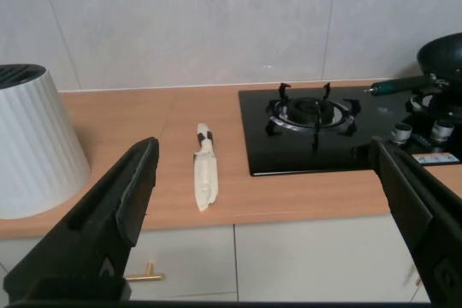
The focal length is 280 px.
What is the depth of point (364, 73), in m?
0.955
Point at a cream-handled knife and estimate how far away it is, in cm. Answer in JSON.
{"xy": [205, 169], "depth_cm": 50.2}
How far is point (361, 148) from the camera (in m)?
0.568
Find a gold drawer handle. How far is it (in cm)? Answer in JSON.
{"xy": [148, 277], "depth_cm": 53.4}
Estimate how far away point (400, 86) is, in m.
0.635
